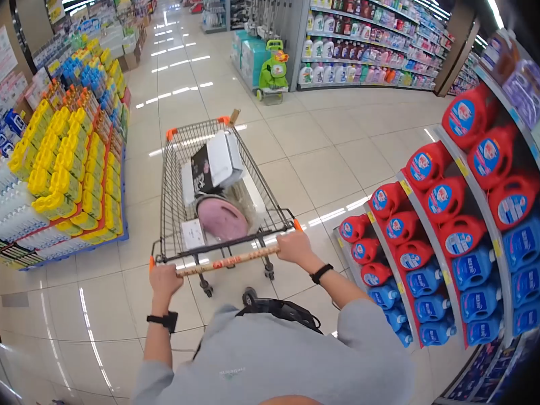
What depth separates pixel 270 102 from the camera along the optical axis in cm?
233.3

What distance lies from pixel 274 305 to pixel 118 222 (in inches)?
58.78

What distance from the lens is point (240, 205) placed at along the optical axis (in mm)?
1086

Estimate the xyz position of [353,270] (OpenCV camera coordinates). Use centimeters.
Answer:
(67.4, 54.4, 149.9)

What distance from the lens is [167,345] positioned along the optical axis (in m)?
0.388

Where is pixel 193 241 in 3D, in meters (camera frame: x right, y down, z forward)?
(-0.395, 0.206, 1.013)

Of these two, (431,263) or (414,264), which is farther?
(414,264)

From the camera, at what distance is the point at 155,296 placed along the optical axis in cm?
47.1

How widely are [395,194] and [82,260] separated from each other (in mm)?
2734

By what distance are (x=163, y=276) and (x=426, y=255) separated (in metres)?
1.269

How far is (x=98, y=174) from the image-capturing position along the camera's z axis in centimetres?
115.8

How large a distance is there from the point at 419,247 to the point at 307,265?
34.44 inches

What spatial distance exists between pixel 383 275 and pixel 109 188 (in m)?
2.180

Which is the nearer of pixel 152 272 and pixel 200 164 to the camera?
pixel 152 272

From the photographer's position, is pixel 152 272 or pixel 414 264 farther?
pixel 414 264

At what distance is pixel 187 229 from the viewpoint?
3.328 ft

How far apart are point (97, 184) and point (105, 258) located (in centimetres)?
77.6

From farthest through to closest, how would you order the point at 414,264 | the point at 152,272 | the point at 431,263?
the point at 414,264 > the point at 431,263 > the point at 152,272

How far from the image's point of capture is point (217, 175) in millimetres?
1009

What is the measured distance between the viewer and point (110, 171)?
4.572 feet

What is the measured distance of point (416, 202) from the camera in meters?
0.826

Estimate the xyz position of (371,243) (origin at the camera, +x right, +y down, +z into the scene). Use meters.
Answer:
(0.698, 0.281, 1.276)

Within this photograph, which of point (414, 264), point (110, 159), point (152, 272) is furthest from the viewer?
point (110, 159)
